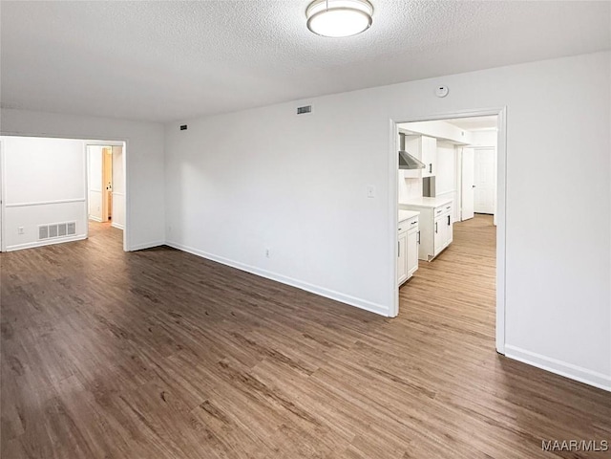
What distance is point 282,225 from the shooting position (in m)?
4.62

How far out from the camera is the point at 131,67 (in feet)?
9.28

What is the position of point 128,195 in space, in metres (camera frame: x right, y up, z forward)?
(-3.16, 0.60, 6.18)

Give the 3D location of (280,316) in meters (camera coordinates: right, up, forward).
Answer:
(-0.27, -0.91, 3.65)

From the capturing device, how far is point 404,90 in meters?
3.26

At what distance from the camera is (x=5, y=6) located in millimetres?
1782

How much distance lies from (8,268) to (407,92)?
20.5 feet

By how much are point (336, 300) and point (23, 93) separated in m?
4.12

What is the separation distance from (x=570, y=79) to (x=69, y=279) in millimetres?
5936

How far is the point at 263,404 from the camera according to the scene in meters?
2.27

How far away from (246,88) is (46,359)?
9.84 ft

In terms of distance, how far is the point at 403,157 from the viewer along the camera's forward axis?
5453 millimetres

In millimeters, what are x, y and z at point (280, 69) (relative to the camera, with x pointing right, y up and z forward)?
(-210, 1326, 2871)

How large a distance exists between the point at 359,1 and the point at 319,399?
236 centimetres

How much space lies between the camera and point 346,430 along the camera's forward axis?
2043mm

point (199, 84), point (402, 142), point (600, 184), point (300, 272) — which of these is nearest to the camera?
point (600, 184)

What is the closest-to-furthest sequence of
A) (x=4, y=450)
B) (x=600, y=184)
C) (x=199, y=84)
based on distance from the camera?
1. (x=4, y=450)
2. (x=600, y=184)
3. (x=199, y=84)

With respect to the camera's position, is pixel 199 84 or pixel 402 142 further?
pixel 402 142

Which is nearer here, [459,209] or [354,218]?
[354,218]

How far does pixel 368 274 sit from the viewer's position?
12.3ft

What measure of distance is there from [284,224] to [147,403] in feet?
8.89

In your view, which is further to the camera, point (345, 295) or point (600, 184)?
point (345, 295)

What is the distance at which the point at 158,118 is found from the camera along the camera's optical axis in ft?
18.7
